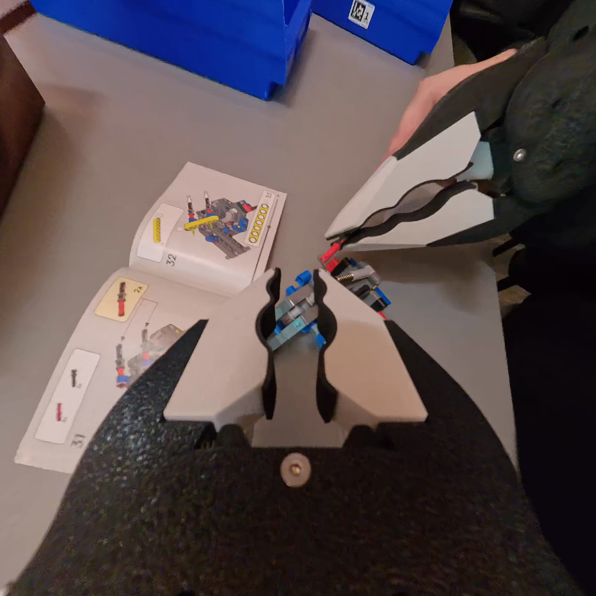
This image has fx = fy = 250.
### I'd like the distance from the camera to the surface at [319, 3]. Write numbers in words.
Forty-seven centimetres

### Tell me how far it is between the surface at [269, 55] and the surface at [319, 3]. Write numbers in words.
Thirty-six centimetres

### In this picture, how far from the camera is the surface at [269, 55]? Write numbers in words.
Twenty-seven centimetres

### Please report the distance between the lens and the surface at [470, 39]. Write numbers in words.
Sixty-nine centimetres

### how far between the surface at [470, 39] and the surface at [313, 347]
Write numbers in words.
One hundred centimetres

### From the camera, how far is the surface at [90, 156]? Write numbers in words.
Twenty-three centimetres

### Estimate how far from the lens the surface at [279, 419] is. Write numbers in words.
Nineteen centimetres

